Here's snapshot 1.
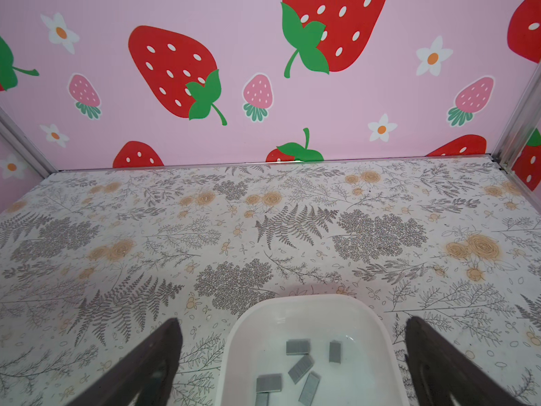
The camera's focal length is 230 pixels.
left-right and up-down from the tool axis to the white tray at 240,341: 5.5 centimetres to the left and 15.0 centimetres down
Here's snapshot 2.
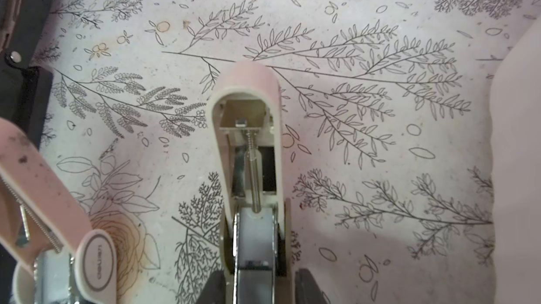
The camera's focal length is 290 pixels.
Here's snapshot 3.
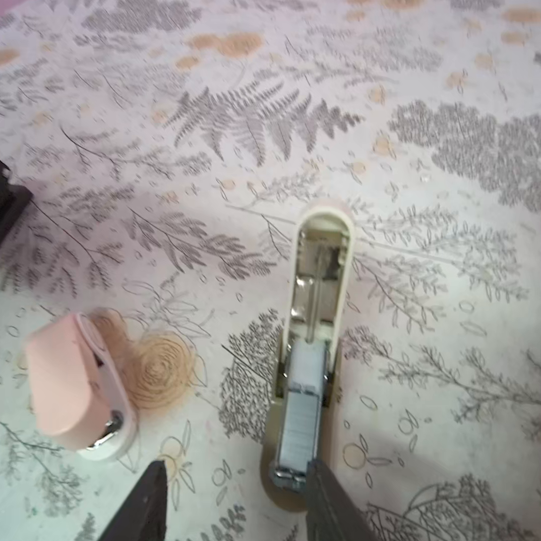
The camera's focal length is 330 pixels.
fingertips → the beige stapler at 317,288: 7.0 centimetres
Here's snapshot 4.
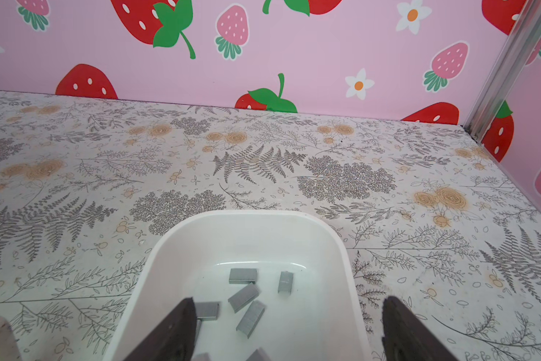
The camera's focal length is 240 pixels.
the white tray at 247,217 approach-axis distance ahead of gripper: 13.1 centimetres
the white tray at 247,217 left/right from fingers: 3.9 centimetres to the left
